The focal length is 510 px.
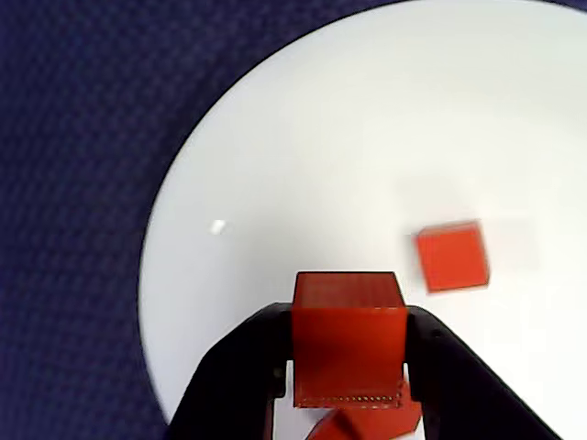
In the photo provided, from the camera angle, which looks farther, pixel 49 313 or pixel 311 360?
pixel 49 313

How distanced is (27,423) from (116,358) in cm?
10.2

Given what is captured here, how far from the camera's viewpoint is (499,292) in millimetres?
190

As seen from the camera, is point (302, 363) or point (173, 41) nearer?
point (302, 363)

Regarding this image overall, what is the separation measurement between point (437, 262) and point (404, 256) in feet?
0.067

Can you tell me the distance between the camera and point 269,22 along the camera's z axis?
189mm

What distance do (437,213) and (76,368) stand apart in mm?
191

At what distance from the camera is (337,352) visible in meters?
0.103

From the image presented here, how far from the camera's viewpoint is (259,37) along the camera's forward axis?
0.191 m

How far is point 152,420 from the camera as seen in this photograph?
0.210 meters

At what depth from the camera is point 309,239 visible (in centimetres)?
19.9

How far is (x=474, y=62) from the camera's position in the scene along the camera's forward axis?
17.1 centimetres

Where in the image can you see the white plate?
[312,156]

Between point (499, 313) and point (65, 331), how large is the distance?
205 mm

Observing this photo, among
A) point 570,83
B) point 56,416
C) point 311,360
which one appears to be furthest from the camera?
point 56,416

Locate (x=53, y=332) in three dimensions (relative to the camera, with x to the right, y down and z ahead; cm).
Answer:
(-14.4, 6.0, 21.8)

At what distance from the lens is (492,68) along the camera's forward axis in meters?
0.170

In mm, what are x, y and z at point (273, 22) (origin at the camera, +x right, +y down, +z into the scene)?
(-23, -78, 189)
